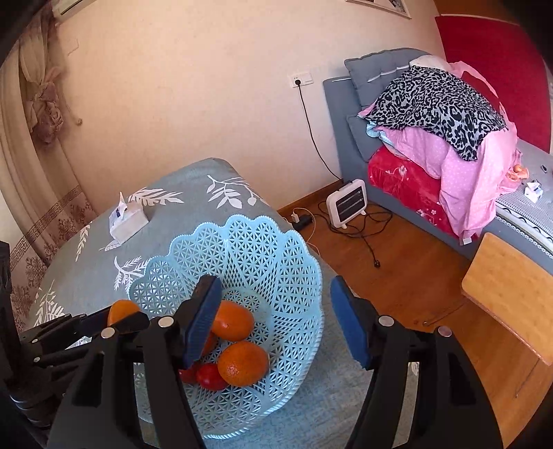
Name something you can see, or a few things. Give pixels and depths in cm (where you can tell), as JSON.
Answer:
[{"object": "wooden stool", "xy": [511, 294]}, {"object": "small heater", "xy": [346, 204], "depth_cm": 127.7}]

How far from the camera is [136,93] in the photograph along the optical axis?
822mm

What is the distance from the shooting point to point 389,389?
0.041 m

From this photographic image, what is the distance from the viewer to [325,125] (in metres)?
1.385

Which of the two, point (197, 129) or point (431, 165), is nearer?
point (431, 165)

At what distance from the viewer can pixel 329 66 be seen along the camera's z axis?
116.9 cm

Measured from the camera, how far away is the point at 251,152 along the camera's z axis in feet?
4.193

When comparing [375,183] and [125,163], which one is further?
[375,183]

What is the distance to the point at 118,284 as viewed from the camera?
11.54 inches

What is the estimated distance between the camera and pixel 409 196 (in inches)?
40.71

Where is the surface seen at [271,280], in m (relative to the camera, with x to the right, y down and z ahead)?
(-0.003, 0.053, 0.204)

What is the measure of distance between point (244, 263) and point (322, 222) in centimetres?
125.2

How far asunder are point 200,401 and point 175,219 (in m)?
0.350

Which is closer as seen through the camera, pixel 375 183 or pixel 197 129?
pixel 197 129

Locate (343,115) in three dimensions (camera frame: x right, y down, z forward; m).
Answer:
(0.476, -0.760, 1.266)

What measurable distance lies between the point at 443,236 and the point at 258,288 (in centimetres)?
120.9

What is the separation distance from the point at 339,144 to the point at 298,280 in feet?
4.895

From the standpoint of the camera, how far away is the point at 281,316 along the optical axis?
0.579 feet
